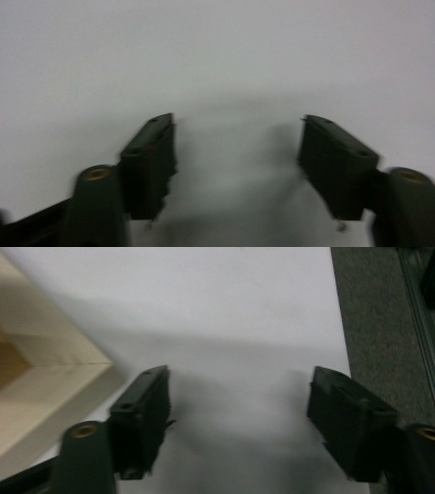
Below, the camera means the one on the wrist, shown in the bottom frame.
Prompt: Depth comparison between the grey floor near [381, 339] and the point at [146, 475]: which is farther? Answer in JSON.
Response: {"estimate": "grey floor near [381, 339]"}

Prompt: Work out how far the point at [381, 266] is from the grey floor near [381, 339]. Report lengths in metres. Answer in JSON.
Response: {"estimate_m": 0.374}

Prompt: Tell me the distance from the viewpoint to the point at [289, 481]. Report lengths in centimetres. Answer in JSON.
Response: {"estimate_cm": 10.3}

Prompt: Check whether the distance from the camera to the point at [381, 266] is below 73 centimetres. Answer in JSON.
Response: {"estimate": false}

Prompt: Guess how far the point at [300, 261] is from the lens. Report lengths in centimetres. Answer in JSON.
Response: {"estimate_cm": 15.3}

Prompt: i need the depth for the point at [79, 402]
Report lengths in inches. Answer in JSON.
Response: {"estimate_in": 4.1}

